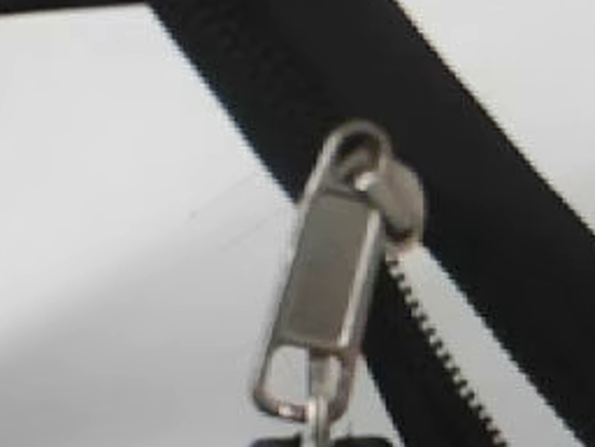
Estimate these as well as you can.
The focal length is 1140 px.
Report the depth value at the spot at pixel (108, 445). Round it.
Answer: Approx. 38 cm.
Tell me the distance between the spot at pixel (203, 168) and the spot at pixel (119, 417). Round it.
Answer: Approx. 11 cm.
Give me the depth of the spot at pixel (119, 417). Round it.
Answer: Approx. 39 cm.
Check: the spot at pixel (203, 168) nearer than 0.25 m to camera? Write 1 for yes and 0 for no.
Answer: 0
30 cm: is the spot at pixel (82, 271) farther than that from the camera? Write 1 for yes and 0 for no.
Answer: 1
